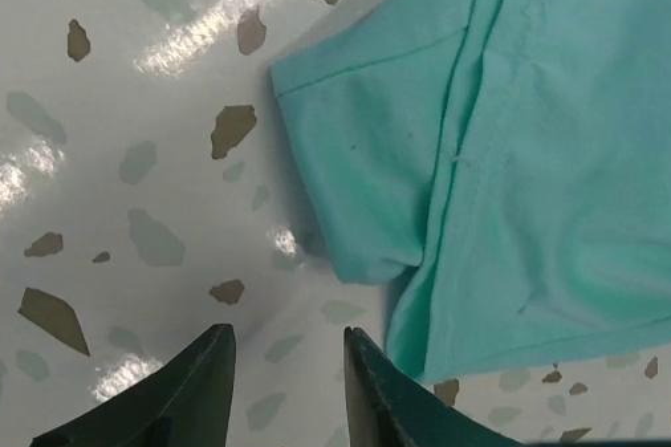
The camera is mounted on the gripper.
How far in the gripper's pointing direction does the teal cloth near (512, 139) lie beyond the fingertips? 1.9 inches
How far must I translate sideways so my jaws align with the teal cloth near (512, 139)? 2.7 inches to the right
